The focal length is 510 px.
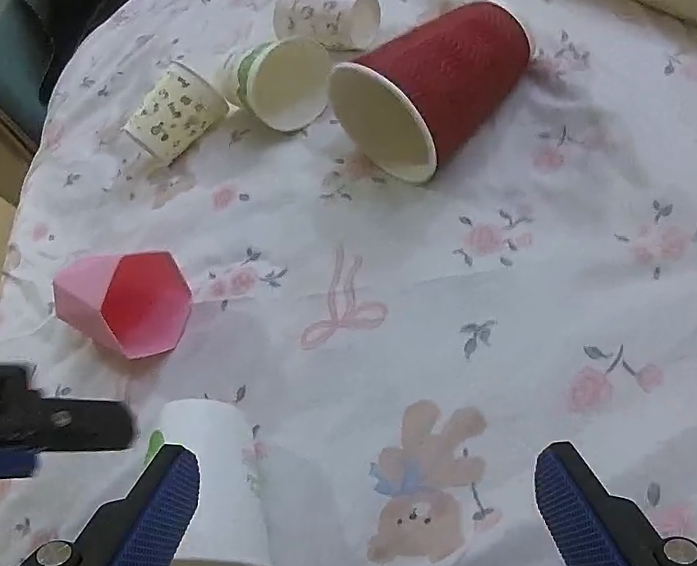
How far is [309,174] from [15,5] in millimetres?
570

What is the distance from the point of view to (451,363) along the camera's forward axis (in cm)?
24.2

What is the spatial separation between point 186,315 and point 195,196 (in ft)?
0.341

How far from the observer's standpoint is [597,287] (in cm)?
23.2

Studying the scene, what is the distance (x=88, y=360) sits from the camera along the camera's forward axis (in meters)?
0.330

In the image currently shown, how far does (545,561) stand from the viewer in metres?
0.174

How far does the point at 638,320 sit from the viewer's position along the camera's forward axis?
0.701ft

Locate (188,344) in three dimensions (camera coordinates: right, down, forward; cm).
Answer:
(-10.1, 3.8, 30.7)

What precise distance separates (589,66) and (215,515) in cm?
34.1

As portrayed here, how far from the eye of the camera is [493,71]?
0.924ft

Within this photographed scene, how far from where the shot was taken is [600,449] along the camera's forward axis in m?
0.192

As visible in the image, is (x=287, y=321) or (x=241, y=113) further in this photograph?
(x=241, y=113)

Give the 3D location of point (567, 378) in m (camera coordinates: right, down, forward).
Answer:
(0.101, 0.043, 0.215)

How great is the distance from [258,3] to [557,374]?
51.0 cm

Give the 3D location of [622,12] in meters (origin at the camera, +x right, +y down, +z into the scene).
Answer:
(0.205, -0.211, 0.305)

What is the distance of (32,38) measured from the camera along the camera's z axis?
549 mm

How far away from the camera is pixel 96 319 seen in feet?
0.881

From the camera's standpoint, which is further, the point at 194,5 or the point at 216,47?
the point at 194,5

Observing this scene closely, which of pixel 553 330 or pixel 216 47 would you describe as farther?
pixel 216 47

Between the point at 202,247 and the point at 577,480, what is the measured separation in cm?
30.1

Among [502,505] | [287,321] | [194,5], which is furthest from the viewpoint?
[194,5]

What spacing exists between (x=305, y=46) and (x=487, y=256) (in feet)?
0.686

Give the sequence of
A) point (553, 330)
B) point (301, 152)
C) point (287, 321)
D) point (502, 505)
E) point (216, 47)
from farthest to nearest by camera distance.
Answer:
point (216, 47) → point (301, 152) → point (287, 321) → point (553, 330) → point (502, 505)
